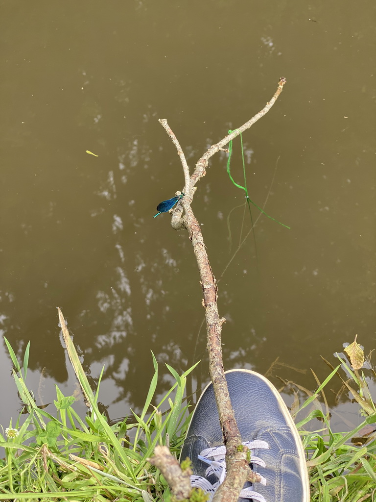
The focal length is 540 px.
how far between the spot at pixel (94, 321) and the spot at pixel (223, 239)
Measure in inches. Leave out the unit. 7.6
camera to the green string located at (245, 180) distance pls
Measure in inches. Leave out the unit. 27.9
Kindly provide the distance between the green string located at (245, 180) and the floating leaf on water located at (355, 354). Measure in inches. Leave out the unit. 10.2
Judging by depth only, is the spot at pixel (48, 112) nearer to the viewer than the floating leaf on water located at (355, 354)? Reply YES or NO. NO
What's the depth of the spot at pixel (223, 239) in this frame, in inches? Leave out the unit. 27.3
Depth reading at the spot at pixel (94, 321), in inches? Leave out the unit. 26.5
